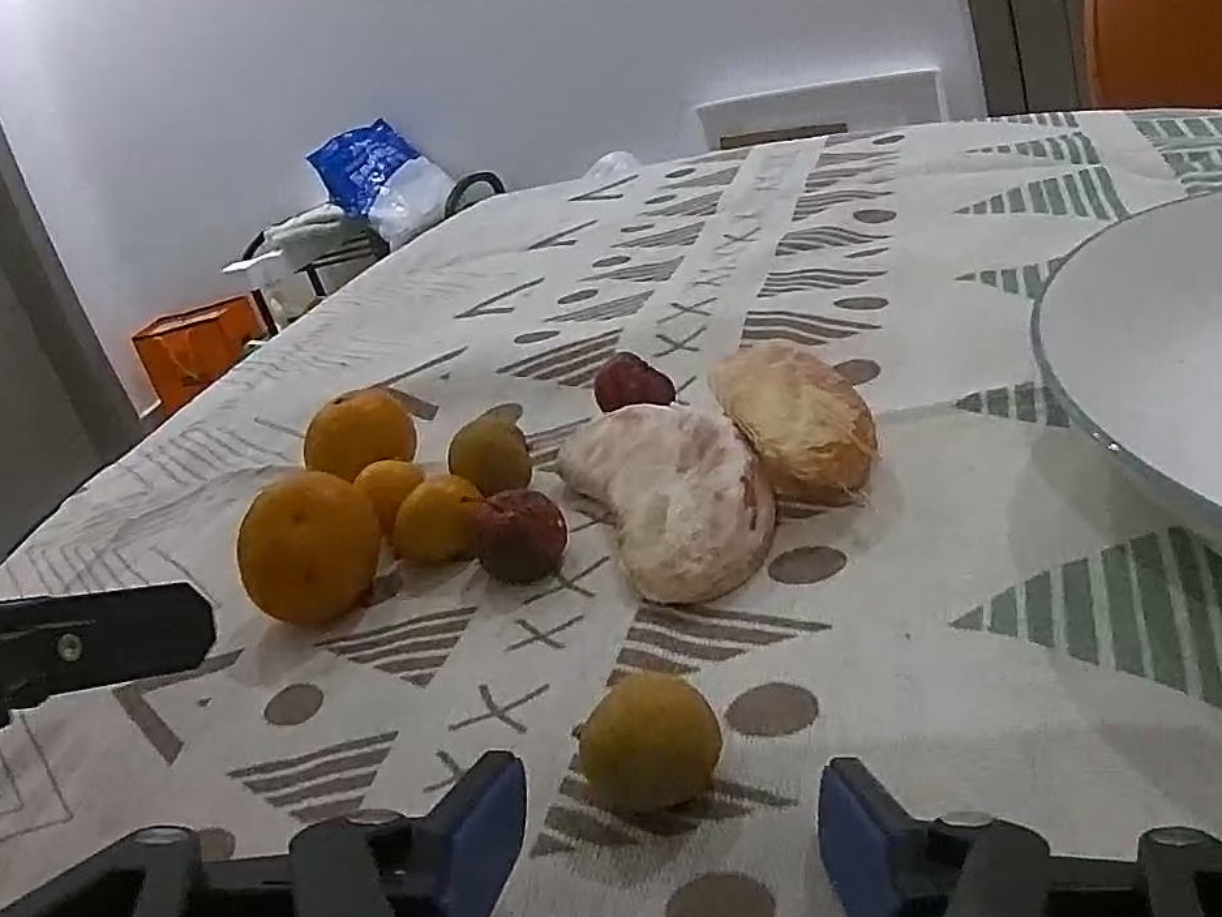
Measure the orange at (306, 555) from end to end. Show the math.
Physical size ≈ 4.2 cm
Edges: (294, 622), (321, 473)
Size in the image = √((321 - 294)² + (622 - 473)²) = 151 px
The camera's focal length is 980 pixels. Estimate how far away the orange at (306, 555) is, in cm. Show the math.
Distance from the camera = focal length × physical size / size in the image = 980 × 4.2 / 151 = 27.3 cm
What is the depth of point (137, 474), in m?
0.401
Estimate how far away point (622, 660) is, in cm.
21.7
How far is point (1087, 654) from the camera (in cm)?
18.0
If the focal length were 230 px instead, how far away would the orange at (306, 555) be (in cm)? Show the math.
Distance from the camera = focal length × physical size / size in the image = 230 × 4.2 / 151 = 6.4 cm
